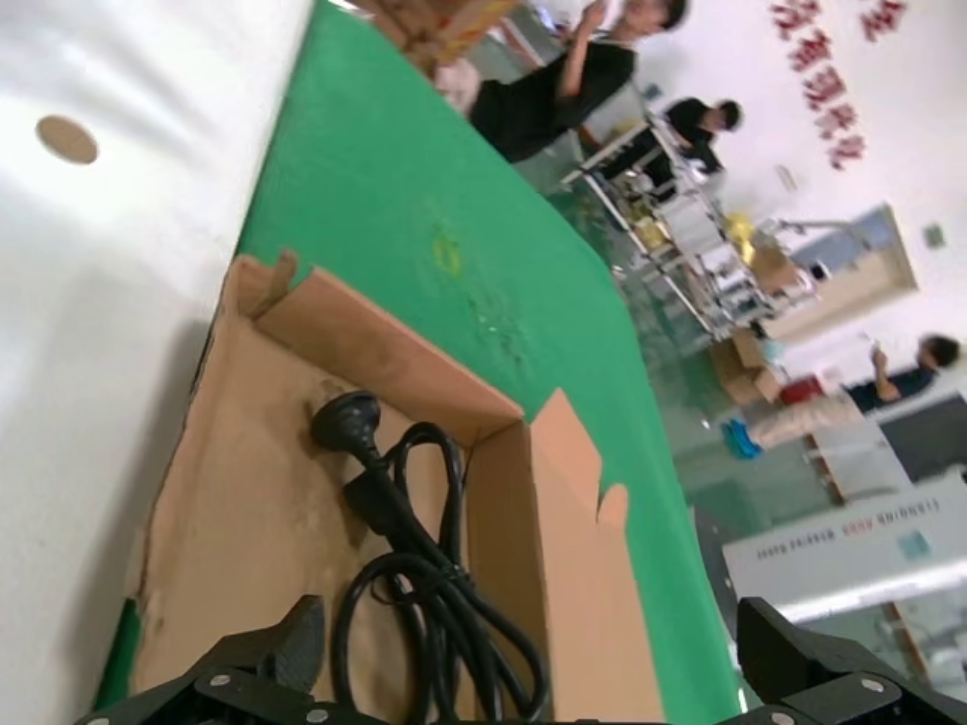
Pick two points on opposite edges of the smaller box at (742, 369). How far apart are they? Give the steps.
True size ≈ 59.9 cm
Endpoints: (726, 340), (759, 400)
Size in pixels = √((759 − 726)² + (400 − 340)²) = 68 px
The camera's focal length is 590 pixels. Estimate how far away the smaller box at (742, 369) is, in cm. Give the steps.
Depth = focal length × true size ÷ size in pixels = 590 × 59.9 ÷ 68 = 519.7 cm
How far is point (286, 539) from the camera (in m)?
0.271
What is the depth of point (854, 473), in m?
6.046
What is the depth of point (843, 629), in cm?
421.0
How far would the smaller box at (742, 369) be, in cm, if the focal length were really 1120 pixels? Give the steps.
Depth = focal length × true size ÷ size in pixels = 1120 × 59.9 ÷ 68 = 986.6 cm
